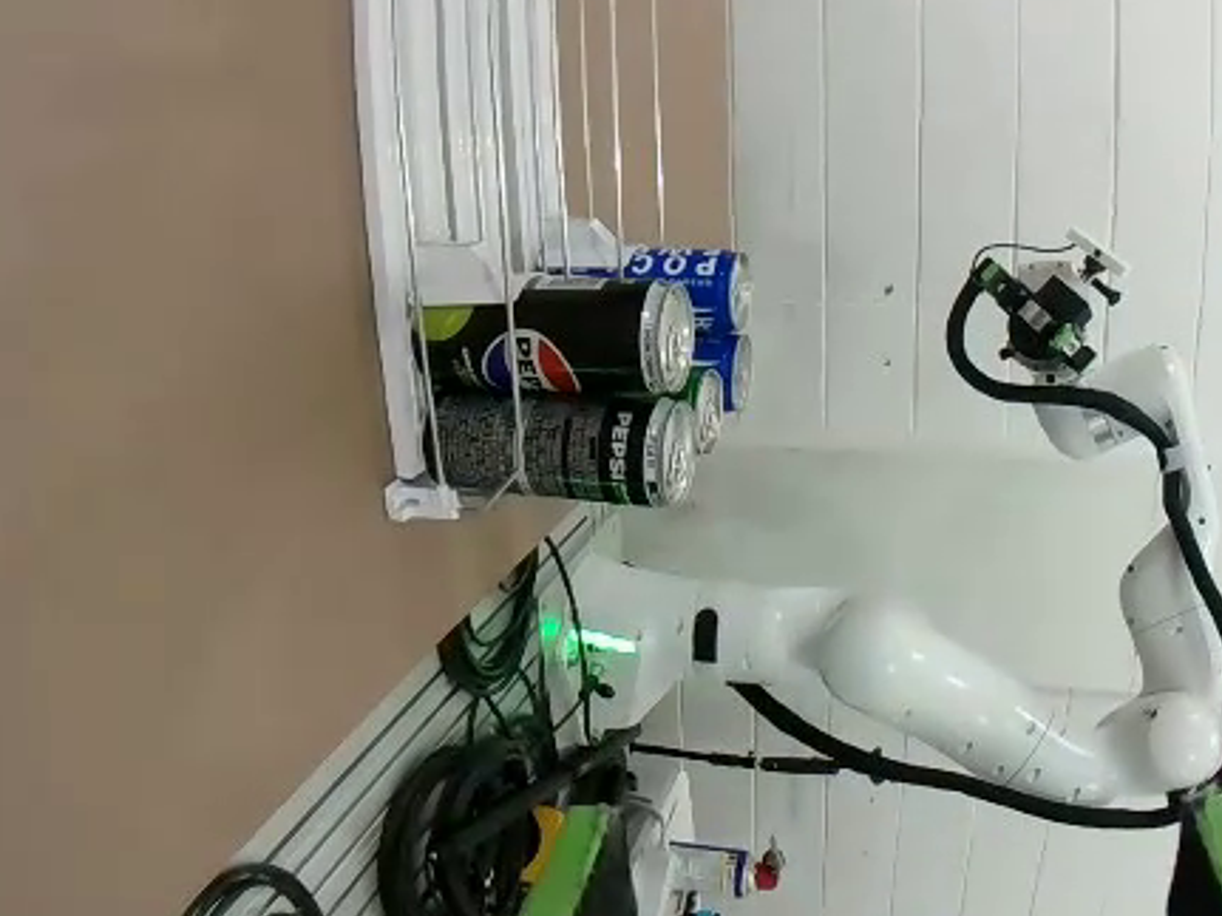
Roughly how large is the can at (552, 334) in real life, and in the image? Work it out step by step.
Actual span: about 13.5 cm
Edges: (423, 334), (693, 334)
Span in the image = 693 - 423 = 270 px
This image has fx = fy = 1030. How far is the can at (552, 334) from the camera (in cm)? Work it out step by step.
Depth = focal length * actual span / span in the image = 1030 * 13.5 / 270 = 51.5 cm
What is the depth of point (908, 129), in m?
1.837
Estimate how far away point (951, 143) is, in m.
1.827
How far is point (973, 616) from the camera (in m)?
2.043
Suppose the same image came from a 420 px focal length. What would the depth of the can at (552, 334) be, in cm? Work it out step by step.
Depth = focal length * actual span / span in the image = 420 * 13.5 / 270 = 21.0 cm
